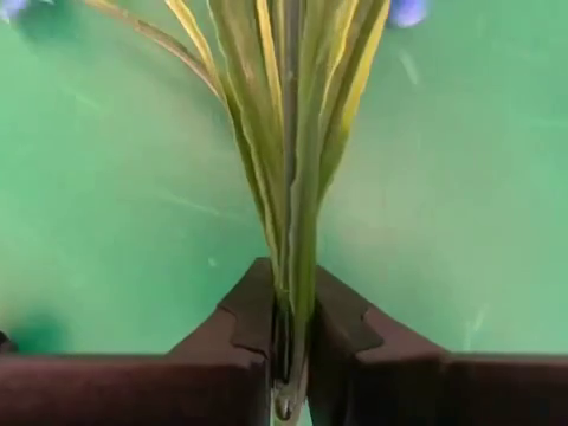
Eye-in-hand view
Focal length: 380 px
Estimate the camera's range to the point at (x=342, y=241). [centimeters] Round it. Somewhere near 13 centimeters.
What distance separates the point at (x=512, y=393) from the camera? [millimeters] It's 36 millimeters away.
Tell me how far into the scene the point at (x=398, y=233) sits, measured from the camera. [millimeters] 134 millimeters, roughly.
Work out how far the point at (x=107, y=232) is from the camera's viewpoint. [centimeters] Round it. Depth: 13 centimeters.
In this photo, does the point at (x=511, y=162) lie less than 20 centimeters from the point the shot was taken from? yes
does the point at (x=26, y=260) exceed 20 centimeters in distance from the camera no
